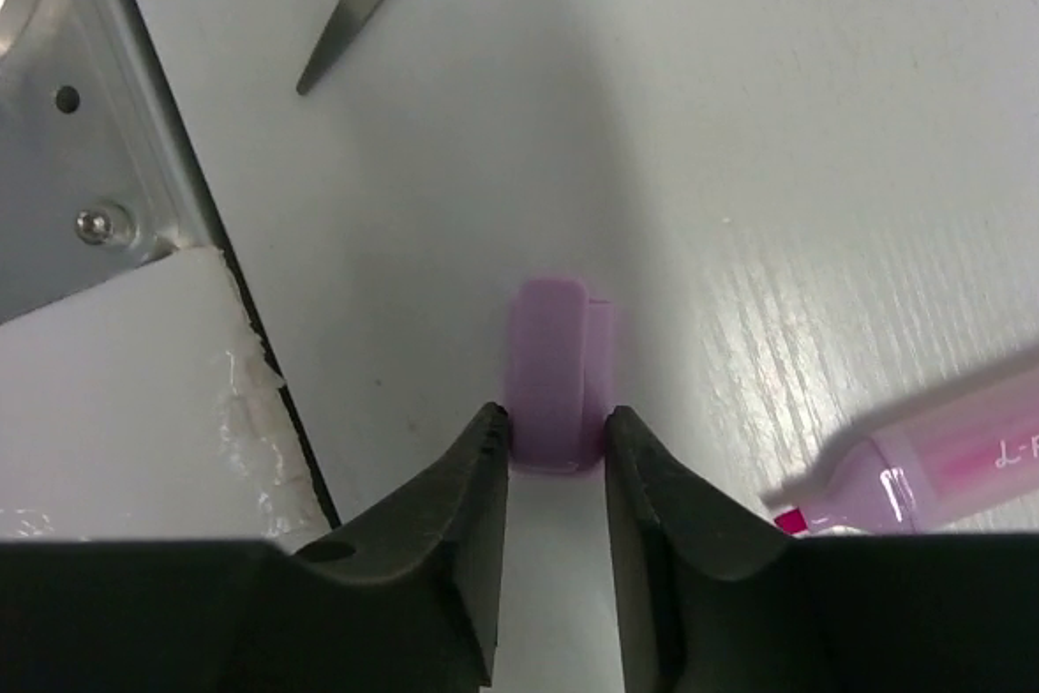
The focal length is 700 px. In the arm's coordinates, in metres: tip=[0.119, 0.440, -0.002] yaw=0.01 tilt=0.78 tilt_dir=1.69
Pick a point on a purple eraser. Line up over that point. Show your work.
Purple eraser: at (561, 397)
Spot straight below the gripper: (556, 422)
Gap right in the image ~ 0.002 m
Gap up in the image ~ 0.006 m
Image right, in the arm's axes = (cos(yaw), sin(yaw)) = (cos(0.01), sin(0.01)) = (1.000, 0.010)
Image up, in the arm's axes = (-sin(yaw), cos(yaw)) = (-0.010, 1.000)
Move = gap right * image right + gap up * image up = 0.002 * (1.000, 0.010) + 0.006 * (-0.010, 1.000) = (0.002, 0.006) m
Target = tip + move = (0.119, 0.440) + (0.002, 0.006) = (0.121, 0.446) m
Distance to move = sqrt(0.002**2 + 0.006**2) = 0.006 m
Lined up to begin with (within 0.02 m)? 0.006 < 0.02, so yes
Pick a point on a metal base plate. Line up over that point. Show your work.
Metal base plate: at (64, 97)
Spot straight below the gripper: (556, 422)
Gap right in the image ~ -0.111 m
Gap up in the image ~ 0.073 m
Image right, in the arm's axes = (cos(yaw), sin(yaw)) = (cos(0.01), sin(0.01)) = (1.000, 0.010)
Image up, in the arm's axes = (-sin(yaw), cos(yaw)) = (-0.010, 1.000)
Move = gap right * image right + gap up * image up = -0.111 * (1.000, 0.010) + 0.073 * (-0.010, 1.000) = (-0.112, 0.072) m
Target = tip + move = (0.119, 0.440) + (-0.112, 0.072) = (0.007, 0.512) m
Distance to move = sqrt((-0.112)**2 + 0.072**2) = 0.133 m
Lined up to begin with (within 0.02 m)? 0.133 >= 0.02, so no
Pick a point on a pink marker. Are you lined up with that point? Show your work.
Pink marker: at (999, 441)
Spot straight below the gripper: (556, 422)
Gap right in the image ~ 0.092 m
Gap up in the image ~ -0.004 m
Image right, in the arm's axes = (cos(yaw), sin(yaw)) = (cos(0.01), sin(0.01)) = (1.000, 0.010)
Image up, in the arm's axes = (-sin(yaw), cos(yaw)) = (-0.010, 1.000)
Move = gap right * image right + gap up * image up = 0.092 * (1.000, 0.010) + (-0.004) * (-0.010, 1.000) = (0.092, -0.003) m
Target = tip + move = (0.119, 0.440) + (0.092, -0.003) = (0.211, 0.437) m
Distance to move = sqrt(0.092**2 + (-0.003)**2) = 0.092 m
Lined up (within 0.02 m)? 0.092 >= 0.02, so no
